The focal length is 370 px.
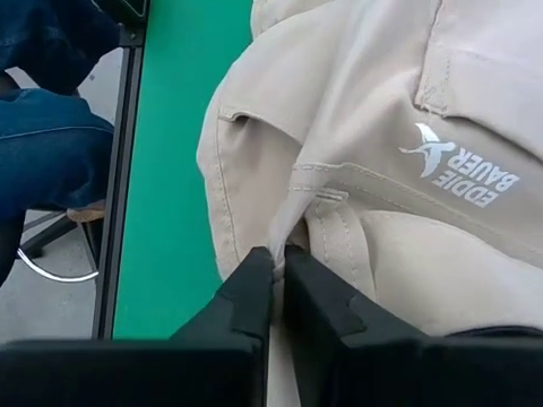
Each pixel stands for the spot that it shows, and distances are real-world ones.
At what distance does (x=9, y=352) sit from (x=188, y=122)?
0.31 m

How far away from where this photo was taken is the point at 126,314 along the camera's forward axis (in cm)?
32.4

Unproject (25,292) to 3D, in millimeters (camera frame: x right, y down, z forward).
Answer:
(-870, 314, 1212)

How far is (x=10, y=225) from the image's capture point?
58.2 cm

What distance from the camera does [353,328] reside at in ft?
0.20

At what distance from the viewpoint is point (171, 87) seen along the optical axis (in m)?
0.33

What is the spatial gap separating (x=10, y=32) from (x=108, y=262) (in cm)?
54.0

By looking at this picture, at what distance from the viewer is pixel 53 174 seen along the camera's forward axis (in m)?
0.56

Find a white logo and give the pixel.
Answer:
(462,170)

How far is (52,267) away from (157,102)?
1.14 m

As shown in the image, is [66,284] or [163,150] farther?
[66,284]

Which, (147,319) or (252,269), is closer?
(252,269)

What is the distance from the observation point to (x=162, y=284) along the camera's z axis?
0.32m

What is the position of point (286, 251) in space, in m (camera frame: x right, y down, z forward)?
(0.004, 0.013, 0.100)

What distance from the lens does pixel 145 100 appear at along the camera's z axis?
0.34 m

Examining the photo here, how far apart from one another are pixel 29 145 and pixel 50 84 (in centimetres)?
27.1

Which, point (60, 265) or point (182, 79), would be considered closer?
point (182, 79)

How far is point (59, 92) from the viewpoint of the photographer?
765mm
